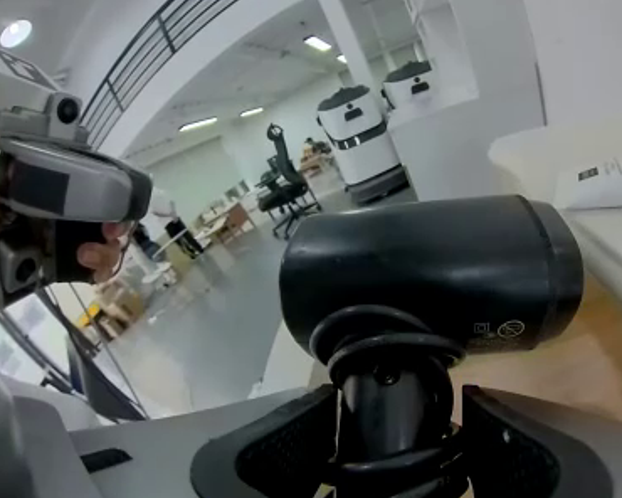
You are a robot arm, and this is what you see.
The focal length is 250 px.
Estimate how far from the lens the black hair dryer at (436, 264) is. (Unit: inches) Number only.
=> 3.0
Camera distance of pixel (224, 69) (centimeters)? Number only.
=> 362.0
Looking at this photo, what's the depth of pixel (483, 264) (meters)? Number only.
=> 0.069
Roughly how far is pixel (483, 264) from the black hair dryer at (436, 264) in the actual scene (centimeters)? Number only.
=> 1.6
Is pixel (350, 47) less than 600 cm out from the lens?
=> yes
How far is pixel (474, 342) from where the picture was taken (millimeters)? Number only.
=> 76
